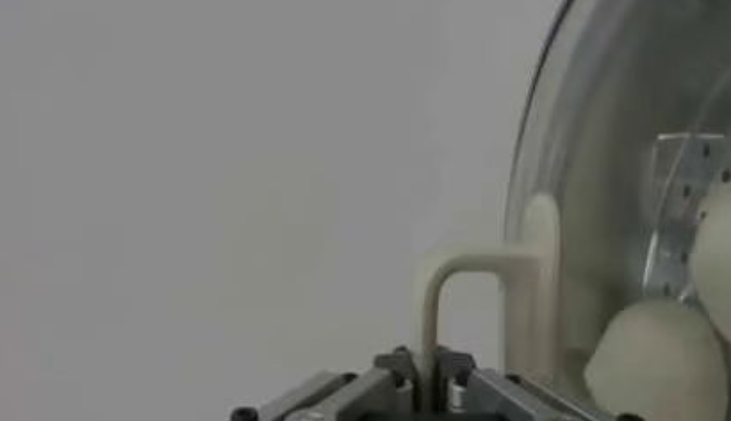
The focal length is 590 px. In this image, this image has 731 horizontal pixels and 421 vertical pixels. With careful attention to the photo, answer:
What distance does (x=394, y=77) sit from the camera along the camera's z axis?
1.658 feet

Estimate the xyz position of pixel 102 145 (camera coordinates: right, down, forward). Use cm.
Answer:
(-22.3, -5.5, 51.1)

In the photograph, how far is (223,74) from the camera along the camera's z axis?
1.657ft

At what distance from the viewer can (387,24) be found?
19.83 inches

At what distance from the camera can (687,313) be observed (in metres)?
0.255

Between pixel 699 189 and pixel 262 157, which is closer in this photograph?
pixel 699 189

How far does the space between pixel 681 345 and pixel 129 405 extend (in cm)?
44.4

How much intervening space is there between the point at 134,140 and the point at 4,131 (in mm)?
113

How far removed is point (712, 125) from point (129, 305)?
457 mm

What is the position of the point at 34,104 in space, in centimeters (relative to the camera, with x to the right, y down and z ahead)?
(-28.2, -9.0, 51.5)

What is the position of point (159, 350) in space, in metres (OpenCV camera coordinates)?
(-0.176, 0.120, 0.511)

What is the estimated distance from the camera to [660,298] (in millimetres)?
277

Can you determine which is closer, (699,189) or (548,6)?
(699,189)

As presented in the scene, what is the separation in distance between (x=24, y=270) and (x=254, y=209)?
0.204 metres

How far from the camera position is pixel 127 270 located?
512mm

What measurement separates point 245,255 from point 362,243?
10.1 cm

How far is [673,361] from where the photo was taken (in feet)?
0.814

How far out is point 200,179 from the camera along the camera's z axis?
1.673ft

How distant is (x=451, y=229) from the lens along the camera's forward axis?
20.01 inches

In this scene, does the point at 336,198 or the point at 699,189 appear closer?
the point at 699,189

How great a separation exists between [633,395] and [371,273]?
0.279 m
